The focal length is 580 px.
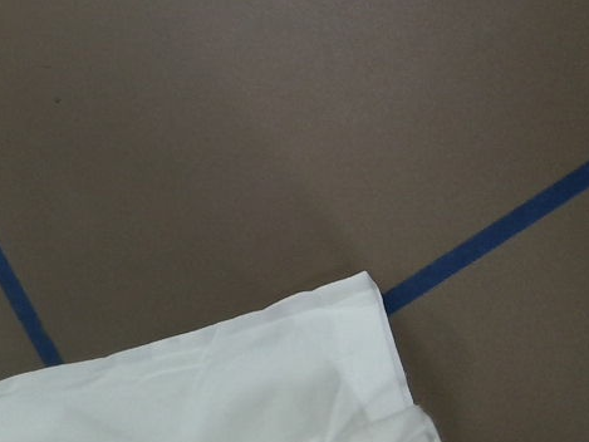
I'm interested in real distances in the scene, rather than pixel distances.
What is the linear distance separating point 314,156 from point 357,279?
0.063 m

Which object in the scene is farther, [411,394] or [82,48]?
[82,48]

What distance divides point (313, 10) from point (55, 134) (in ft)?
0.494

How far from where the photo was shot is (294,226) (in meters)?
0.282

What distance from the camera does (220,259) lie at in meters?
0.285

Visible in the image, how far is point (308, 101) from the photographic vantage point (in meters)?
0.289

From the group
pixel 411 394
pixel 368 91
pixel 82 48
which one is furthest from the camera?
pixel 82 48

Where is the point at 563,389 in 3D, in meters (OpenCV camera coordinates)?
(0.116, 0.073, 0.260)

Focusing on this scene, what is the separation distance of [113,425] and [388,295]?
145 millimetres

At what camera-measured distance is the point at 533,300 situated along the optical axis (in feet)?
0.873

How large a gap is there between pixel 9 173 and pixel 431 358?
0.236 meters

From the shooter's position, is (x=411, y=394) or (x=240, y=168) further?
(x=240, y=168)

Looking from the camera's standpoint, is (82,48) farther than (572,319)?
Yes

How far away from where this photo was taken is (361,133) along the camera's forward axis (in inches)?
11.17

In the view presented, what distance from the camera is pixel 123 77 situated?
0.304 metres

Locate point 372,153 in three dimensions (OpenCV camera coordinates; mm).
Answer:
(37, -32, 282)

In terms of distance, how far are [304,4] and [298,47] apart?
0.075 feet

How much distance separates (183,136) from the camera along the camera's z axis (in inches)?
11.62

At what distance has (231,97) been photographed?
295mm

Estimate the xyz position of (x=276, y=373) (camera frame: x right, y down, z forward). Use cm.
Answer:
(-0.8, 7.1, 27.0)

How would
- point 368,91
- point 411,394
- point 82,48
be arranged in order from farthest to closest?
1. point 82,48
2. point 368,91
3. point 411,394

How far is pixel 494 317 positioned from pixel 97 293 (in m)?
0.191

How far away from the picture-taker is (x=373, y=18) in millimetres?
291
